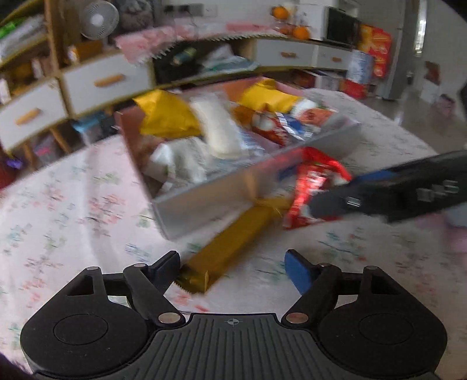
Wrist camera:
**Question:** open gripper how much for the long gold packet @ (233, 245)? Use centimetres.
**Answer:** 2.2

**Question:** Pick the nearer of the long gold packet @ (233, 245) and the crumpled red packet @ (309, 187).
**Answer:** long gold packet

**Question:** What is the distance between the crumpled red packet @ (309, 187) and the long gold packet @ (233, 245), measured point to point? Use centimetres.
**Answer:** 7.7

